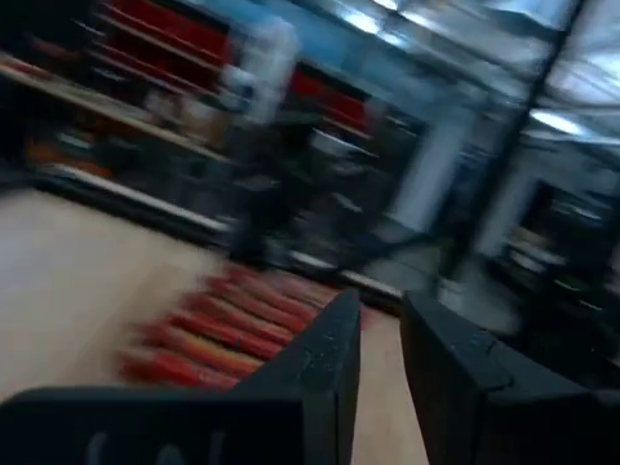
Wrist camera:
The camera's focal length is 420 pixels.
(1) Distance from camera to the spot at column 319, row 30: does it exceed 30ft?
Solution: no
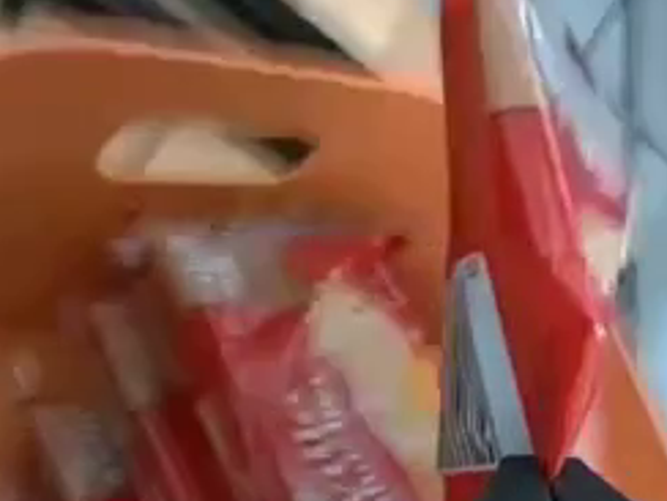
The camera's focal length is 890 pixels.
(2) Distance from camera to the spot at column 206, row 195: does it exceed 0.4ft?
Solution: yes
